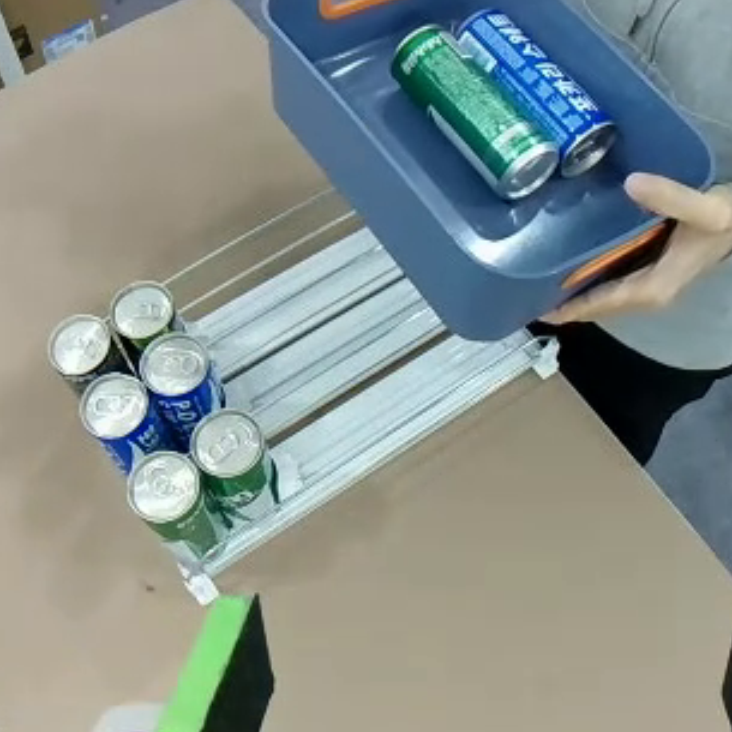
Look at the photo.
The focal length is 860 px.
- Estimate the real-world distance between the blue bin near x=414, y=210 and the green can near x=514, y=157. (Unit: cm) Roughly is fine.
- Estimated: 9 cm.
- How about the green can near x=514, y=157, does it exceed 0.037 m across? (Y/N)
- Y.
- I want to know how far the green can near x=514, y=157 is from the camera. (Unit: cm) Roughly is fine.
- Estimated at 54 cm.
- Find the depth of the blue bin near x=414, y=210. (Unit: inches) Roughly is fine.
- The depth is 19 in.
